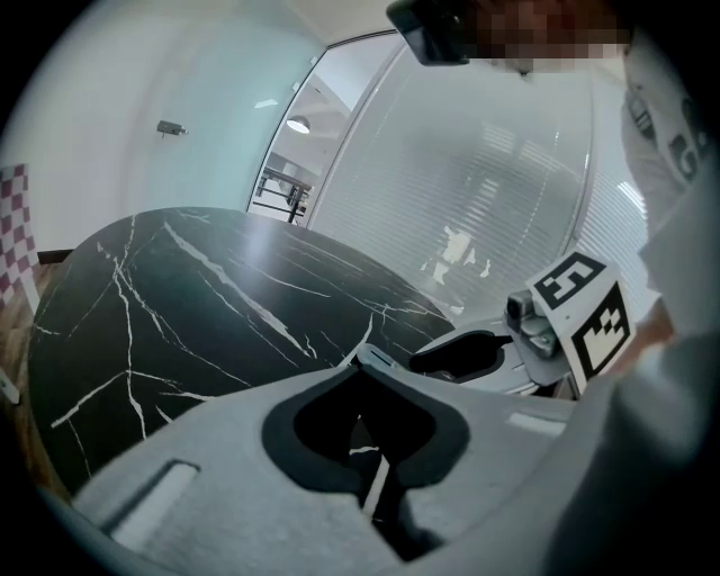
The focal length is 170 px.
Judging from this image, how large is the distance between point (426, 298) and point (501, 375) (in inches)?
18.53

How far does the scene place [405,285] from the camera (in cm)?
57.8

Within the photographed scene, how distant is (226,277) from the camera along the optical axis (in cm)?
19.2

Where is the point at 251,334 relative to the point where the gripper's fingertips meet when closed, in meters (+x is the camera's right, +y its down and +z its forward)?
(-0.113, -0.006, 0.034)

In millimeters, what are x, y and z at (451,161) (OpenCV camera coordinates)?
(363, -500, 542)

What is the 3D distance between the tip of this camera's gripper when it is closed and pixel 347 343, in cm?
9.1

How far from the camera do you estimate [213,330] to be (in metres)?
0.123

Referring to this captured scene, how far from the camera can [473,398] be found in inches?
2.23

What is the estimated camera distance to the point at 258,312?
172 mm

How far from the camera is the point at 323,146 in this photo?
259.6 cm

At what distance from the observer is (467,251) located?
22.18 inches

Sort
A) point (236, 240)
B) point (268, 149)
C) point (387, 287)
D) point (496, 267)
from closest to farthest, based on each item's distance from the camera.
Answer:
point (236, 240) → point (387, 287) → point (496, 267) → point (268, 149)

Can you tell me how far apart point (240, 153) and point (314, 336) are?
170.7cm

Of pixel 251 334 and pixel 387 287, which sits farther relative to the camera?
pixel 387 287

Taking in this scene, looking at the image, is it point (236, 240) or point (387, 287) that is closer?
point (236, 240)

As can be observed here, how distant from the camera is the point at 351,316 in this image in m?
0.252

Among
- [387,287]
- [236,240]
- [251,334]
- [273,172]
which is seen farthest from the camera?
[273,172]

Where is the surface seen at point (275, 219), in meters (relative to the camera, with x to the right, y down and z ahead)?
(-0.325, -0.250, 0.579)

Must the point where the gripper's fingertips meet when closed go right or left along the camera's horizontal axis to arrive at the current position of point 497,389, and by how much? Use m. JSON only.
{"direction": "right", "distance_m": 0.088}

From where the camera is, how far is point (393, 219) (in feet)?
2.261

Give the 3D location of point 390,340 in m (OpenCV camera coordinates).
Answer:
(0.044, 0.080, 0.241)

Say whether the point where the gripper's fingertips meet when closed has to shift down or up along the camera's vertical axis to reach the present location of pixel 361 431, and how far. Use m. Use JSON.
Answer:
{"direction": "down", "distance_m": 0.078}

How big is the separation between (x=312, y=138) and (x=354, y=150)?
2.898 m

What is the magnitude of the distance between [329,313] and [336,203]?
2.458ft

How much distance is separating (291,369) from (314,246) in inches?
16.23

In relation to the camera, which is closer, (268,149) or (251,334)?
(251,334)

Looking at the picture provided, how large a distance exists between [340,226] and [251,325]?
2.453ft
